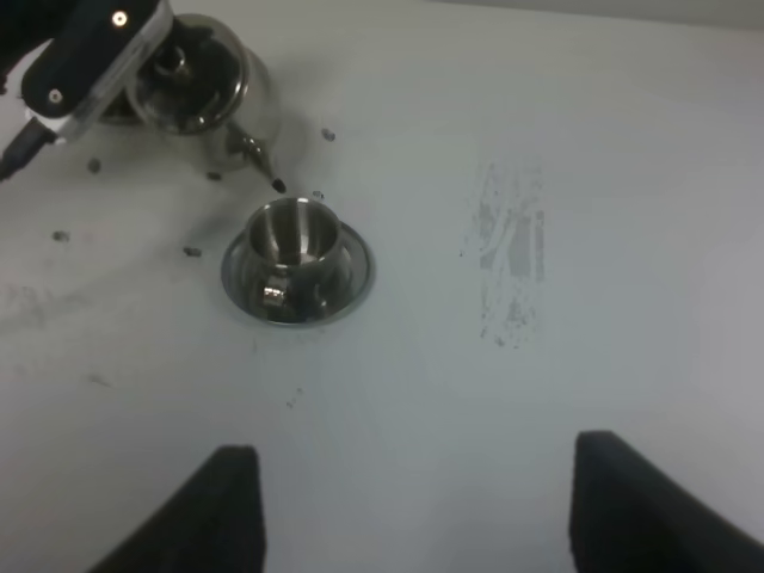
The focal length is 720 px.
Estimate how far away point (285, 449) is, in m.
0.389
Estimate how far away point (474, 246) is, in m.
0.491
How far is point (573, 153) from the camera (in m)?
0.559
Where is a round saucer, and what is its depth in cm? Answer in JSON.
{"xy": [347, 283], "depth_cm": 45.2}
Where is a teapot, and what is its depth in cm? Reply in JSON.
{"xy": [201, 93], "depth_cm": 38.5}
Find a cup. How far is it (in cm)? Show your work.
Location: (294, 233)
Edge pixels: (293, 198), (293, 308)
Apparent size = 308 − 198 = 110 px
True size ≈ 7.2 cm
Distance = focal length × true size / apparent size = 720 × 7.2 / 110 = 47.1 cm
